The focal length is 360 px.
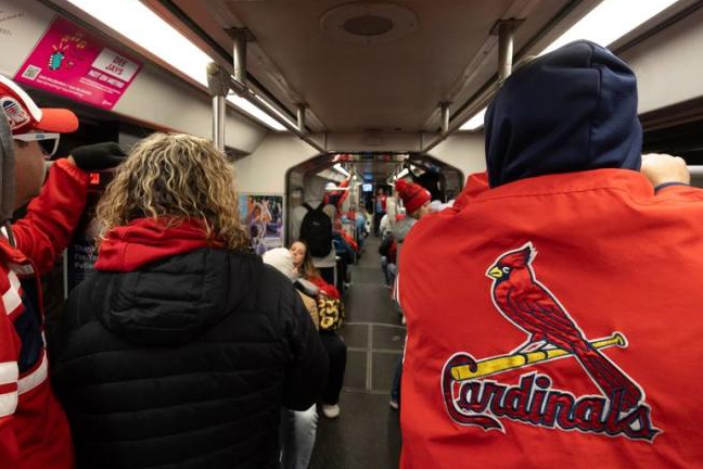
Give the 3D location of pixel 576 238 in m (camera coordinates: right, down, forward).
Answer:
(0.45, 0.00, 0.76)

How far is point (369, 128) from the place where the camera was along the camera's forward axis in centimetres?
521

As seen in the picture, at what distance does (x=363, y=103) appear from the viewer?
3.75m

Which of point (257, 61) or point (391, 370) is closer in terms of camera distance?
point (257, 61)

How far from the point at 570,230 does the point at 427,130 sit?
16.5ft

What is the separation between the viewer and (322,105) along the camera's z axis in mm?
3823

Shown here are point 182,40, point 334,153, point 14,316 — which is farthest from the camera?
point 334,153

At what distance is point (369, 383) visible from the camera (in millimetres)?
4258

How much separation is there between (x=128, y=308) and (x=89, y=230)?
101 cm

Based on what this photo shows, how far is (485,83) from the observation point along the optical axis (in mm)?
3029

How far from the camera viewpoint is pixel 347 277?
8.18 metres

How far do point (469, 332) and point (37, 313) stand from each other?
4.17 feet

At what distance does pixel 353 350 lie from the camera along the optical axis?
16.6 feet

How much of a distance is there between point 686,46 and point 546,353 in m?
2.46

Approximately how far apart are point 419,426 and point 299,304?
58 centimetres

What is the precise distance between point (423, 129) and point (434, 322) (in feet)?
16.0

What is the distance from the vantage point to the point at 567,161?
2.71 ft

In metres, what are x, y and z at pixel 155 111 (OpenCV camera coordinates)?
(-1.83, -1.15, 3.12)

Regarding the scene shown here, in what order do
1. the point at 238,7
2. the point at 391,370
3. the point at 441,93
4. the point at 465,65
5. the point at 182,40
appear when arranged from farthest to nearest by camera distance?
the point at 391,370
the point at 441,93
the point at 465,65
the point at 182,40
the point at 238,7

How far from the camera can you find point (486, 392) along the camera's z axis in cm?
84

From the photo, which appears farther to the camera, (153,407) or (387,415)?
(387,415)

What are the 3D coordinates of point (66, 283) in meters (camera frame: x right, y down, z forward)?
(-2.52, 0.42, 3.05)

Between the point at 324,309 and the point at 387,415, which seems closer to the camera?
the point at 324,309
